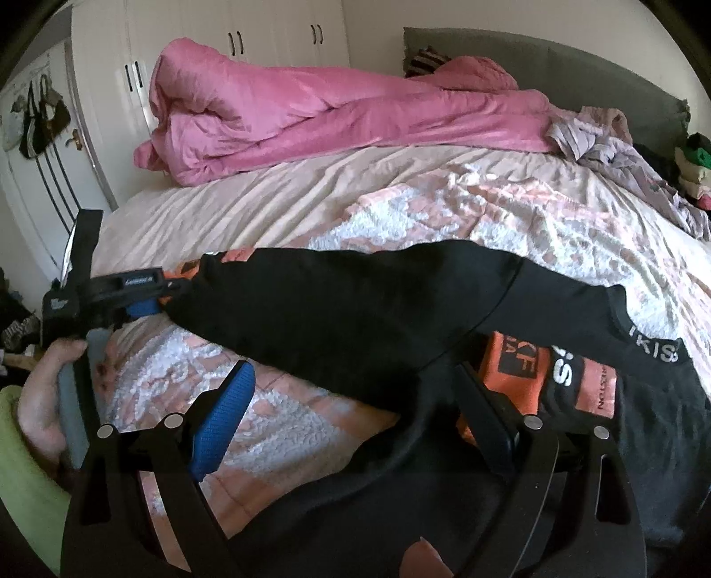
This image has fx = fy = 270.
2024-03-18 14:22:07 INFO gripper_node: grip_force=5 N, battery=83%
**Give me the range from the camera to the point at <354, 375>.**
17.6 centimeters

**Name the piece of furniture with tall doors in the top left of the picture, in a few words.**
a white wardrobe

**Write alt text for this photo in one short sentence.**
A hand-held gripper reaches towards a black long-sleeved garment with orange details spread out on a bed.

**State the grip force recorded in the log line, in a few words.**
5 N

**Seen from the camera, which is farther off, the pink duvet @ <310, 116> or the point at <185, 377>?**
The pink duvet @ <310, 116>

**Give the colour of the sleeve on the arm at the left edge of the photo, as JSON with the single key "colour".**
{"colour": "green"}

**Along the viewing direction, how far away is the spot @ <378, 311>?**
20.7 centimeters

